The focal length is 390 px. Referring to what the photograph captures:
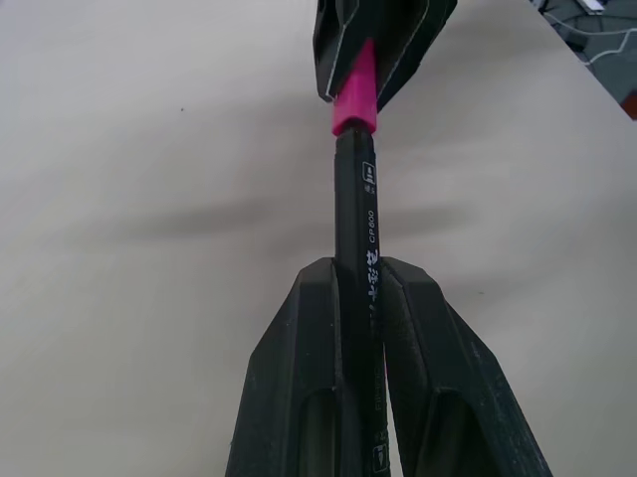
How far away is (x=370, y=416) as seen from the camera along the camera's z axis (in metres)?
0.081

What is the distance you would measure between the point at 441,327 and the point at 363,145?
0.054m

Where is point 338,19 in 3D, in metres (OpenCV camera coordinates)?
(0.005, -0.059, 0.104)

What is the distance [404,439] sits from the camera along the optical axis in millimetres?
70

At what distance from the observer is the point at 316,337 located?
0.215 feet

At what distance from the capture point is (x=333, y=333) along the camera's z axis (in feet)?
0.218

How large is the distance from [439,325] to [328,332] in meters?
0.019

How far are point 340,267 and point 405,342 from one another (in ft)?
0.092

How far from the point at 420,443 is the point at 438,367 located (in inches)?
0.57

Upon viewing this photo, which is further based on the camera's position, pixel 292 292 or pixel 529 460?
pixel 292 292

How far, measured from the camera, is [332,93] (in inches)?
4.29

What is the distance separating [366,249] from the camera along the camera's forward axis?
0.093m

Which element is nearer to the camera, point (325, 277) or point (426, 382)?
point (426, 382)

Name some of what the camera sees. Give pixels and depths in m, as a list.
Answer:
- cap (354,98): 0.103 m
- thin black marker (361,225): 0.095 m

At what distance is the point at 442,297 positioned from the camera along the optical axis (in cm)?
7.4

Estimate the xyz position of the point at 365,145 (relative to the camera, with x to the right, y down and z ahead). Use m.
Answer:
(0.012, -0.025, 0.103)

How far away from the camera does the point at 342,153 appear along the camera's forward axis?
0.104 meters
